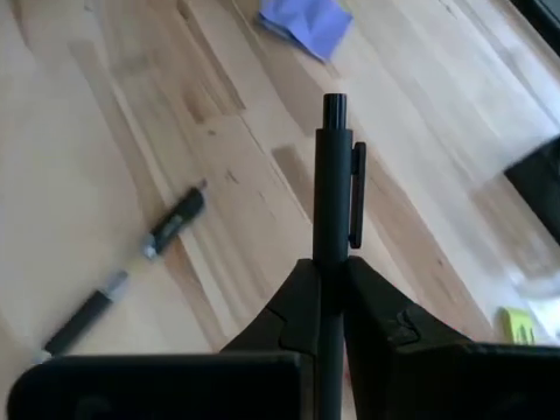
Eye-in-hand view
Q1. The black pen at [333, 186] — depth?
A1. 10.1 centimetres.

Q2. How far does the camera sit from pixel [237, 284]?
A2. 24.1 centimetres.

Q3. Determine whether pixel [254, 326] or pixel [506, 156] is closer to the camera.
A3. Pixel [254, 326].

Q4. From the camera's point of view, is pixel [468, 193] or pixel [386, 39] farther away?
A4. Pixel [386, 39].

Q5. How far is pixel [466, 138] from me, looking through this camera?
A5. 34.6 centimetres.

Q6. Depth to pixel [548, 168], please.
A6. 32.4 centimetres.

